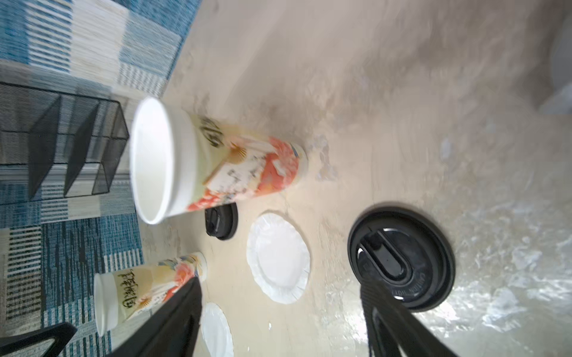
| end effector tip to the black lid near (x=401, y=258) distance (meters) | 0.133 |
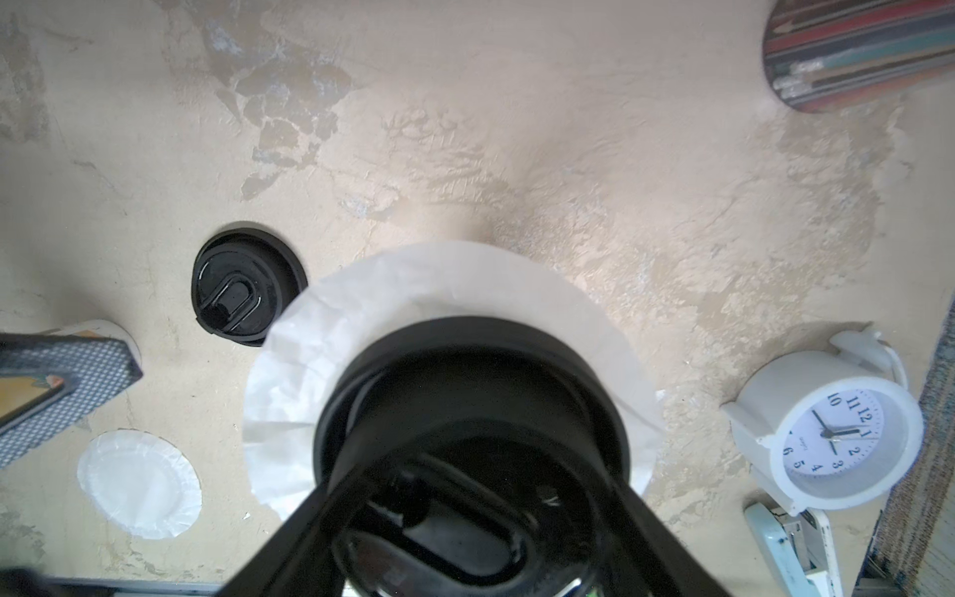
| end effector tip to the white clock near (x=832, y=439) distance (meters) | 0.321 |
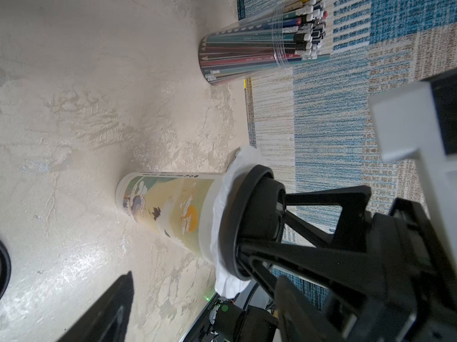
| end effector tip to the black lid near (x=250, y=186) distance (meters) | 0.078 |
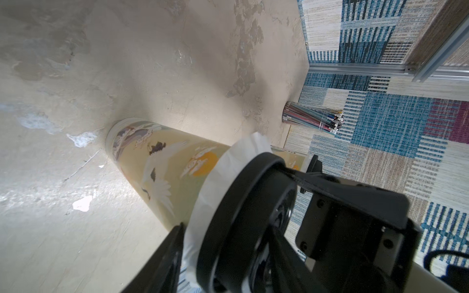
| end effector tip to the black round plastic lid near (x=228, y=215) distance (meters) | 0.028 |
